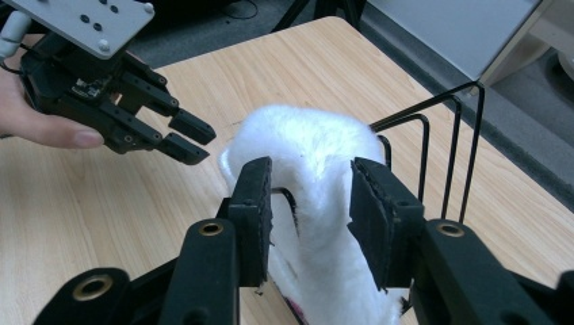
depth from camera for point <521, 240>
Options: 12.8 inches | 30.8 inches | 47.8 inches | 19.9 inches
12.8 inches

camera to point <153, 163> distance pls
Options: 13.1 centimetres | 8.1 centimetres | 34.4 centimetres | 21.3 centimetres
34.4 centimetres

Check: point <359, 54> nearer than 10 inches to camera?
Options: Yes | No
No

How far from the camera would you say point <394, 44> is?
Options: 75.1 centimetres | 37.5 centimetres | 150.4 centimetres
150.4 centimetres

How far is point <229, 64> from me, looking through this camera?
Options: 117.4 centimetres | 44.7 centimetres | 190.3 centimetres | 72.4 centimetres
44.7 centimetres

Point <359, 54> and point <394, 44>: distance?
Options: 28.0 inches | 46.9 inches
46.9 inches

